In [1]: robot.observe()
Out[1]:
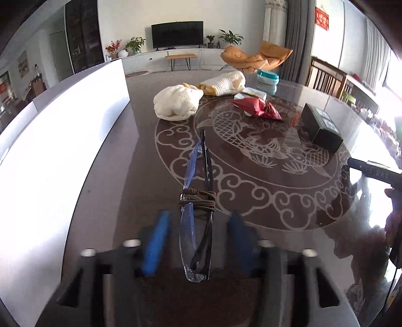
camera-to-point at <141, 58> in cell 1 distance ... 209.4 centimetres.
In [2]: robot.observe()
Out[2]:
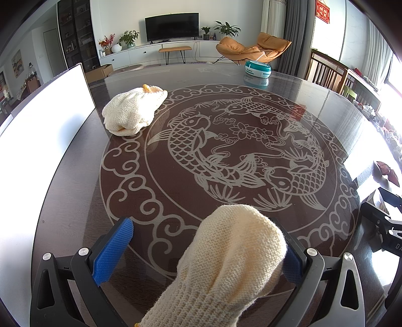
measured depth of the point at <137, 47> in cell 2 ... 179.2 centimetres.
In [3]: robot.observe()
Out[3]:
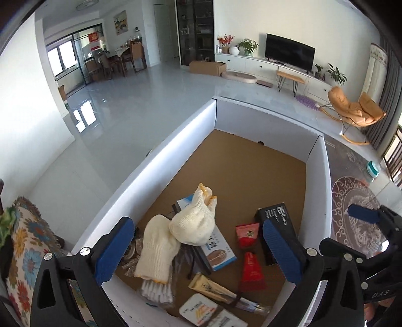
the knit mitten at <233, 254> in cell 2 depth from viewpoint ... 6.4 centimetres.
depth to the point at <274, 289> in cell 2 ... 8.0 centimetres.
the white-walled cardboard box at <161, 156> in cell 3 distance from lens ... 31.2 centimetres.
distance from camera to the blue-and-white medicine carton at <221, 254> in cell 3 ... 23.6 centimetres.
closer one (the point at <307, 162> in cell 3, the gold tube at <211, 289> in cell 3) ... The gold tube at <211, 289> in cell 3.
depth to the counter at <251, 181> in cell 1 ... 15.9 centimetres.
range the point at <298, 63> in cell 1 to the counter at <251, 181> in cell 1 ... 284.2 centimetres.
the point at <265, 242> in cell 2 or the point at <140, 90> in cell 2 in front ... The point at <265, 242> in cell 2.
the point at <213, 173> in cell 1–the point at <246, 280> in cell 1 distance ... 11.1 centimetres.
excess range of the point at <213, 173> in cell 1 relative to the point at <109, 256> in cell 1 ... 10.3 centimetres.
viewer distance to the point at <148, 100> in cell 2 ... 16.5 centimetres.
